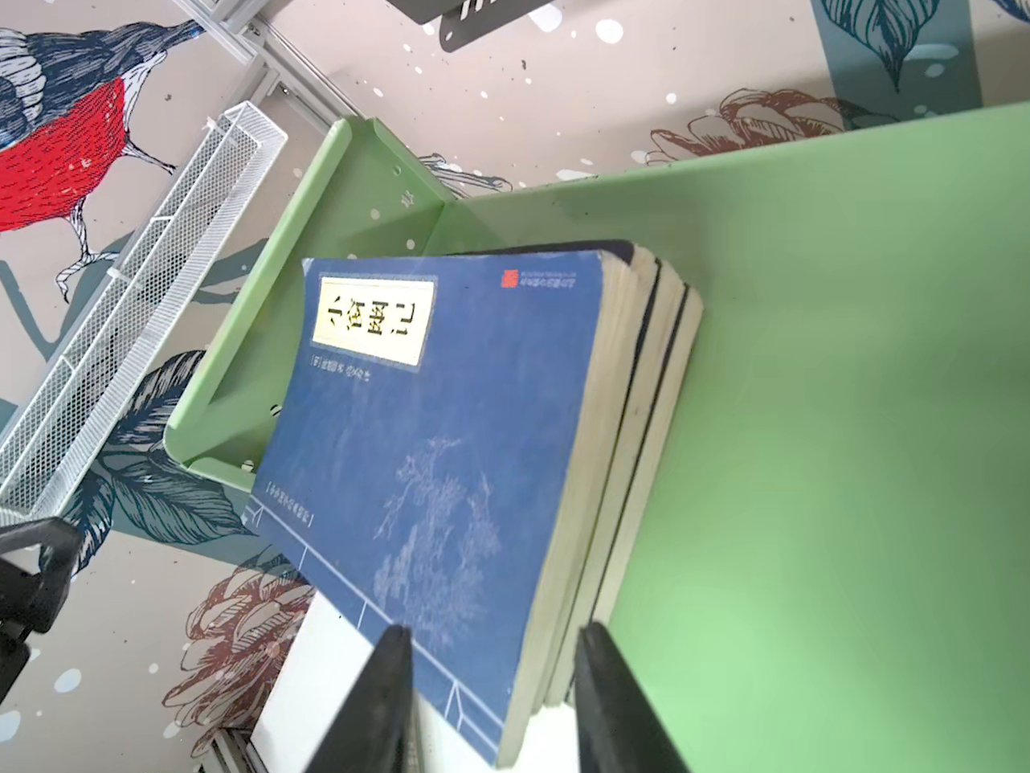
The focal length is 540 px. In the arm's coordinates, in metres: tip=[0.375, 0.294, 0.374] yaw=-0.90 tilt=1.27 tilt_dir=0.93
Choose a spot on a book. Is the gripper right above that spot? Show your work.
Book: at (439, 459)
Where the gripper would land: (685, 711)
Gap right in the image: about -0.049 m
Gap up in the image: about 0.067 m
Image right, in the arm's axes = (cos(yaw), sin(yaw)) = (cos(-0.90), sin(-0.90)) = (0.622, -0.783)
Image up, in the arm's axes = (-sin(yaw), cos(yaw)) = (0.783, 0.622)
Move = gap right * image right + gap up * image up = -0.049 * (0.622, -0.783) + 0.067 * (0.783, 0.622) = (0.022, 0.080) m
Target = tip + move = (0.375, 0.294) + (0.022, 0.080) = (0.397, 0.374) m
Distance to move = sqrt(0.022^2 + 0.080^2) = 0.083 m
Lined up (within 0.02 m)? 0.083 >= 0.02, so no
